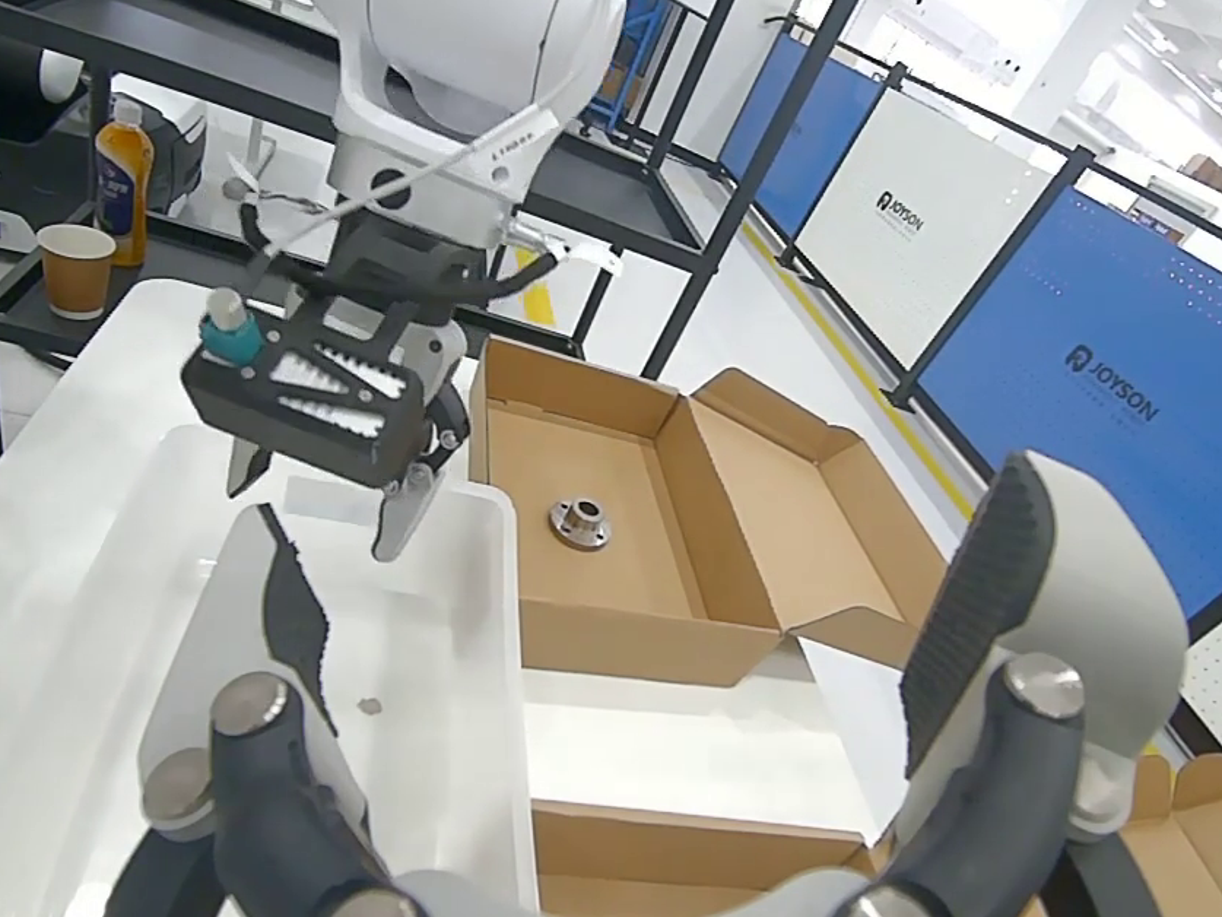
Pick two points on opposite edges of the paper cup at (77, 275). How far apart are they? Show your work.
Physical size ≈ 10.1 cm
Endpoints: (77, 225), (77, 320)
Size in pixels = 320 − 225 = 95 px
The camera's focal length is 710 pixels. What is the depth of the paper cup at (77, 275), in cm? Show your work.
Distance = focal length × physical size / size in pixels = 710 × 10.1 / 95 = 75.5 cm
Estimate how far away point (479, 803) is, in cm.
32.0
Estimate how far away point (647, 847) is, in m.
0.373
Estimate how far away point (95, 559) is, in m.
0.355
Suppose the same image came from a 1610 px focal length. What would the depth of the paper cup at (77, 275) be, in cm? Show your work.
Distance = focal length × physical size / size in pixels = 1610 × 10.1 / 95 = 171.2 cm
